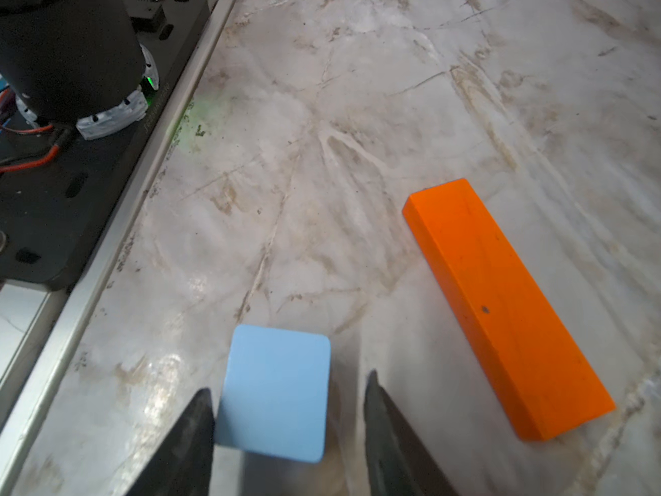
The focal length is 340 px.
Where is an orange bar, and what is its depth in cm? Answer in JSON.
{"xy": [505, 311], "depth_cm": 12.2}
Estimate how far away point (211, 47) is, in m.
0.223
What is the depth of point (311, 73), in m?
0.210
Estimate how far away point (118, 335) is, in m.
0.132
